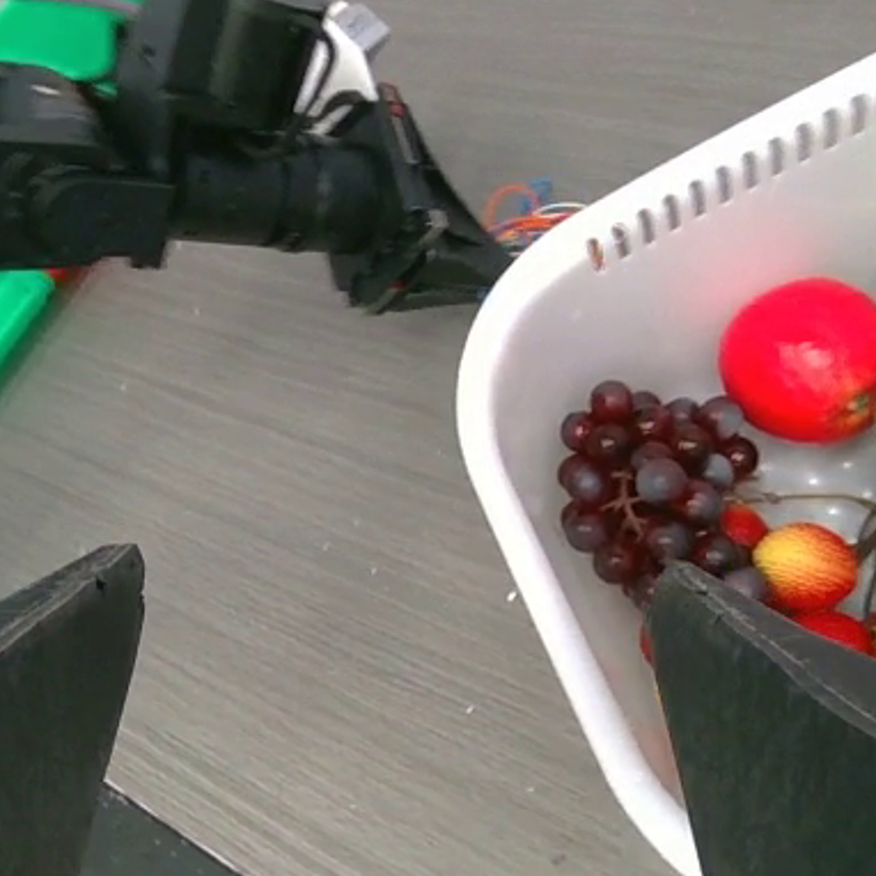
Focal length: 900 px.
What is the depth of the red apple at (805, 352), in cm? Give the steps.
Real size ≈ 7.3 cm
Endpoints: (777, 434), (830, 280)
Size in the image = √((830 − 777)² + (434 − 280)²) = 163 px
Depth = focal length × real size / size in the image = 900 × 7.3 / 163 = 40.3 cm
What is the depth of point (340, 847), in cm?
45.3
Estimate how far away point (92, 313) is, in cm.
65.4
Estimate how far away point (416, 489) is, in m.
0.515
